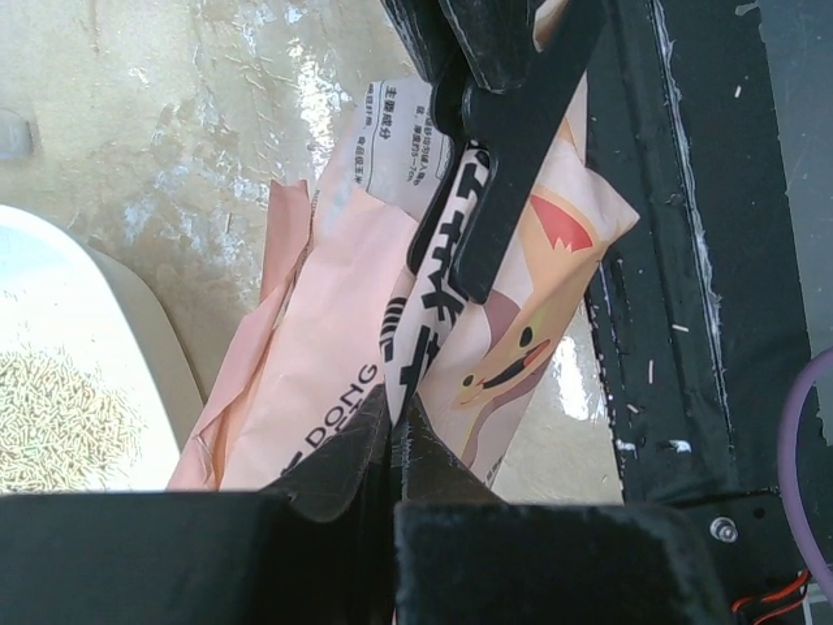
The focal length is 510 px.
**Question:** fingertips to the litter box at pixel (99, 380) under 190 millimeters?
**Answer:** Nope

